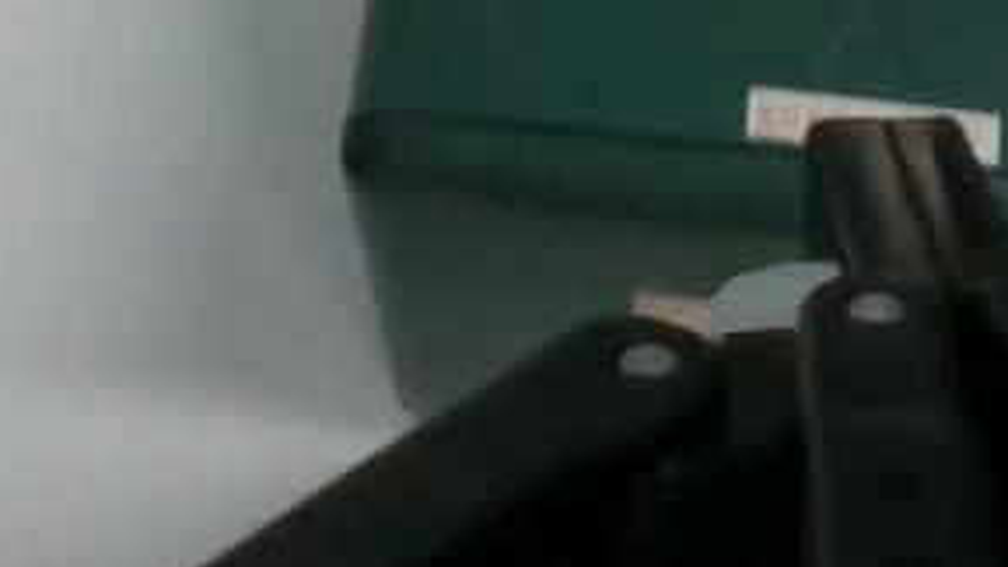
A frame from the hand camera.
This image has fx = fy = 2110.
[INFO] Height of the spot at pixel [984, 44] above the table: 16 centimetres
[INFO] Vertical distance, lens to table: 40 centimetres
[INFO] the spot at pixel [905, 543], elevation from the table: 29 centimetres
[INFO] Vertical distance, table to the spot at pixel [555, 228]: 15 centimetres
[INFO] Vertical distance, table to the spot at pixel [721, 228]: 16 centimetres
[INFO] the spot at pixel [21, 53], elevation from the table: 0 centimetres
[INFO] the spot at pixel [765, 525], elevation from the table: 26 centimetres
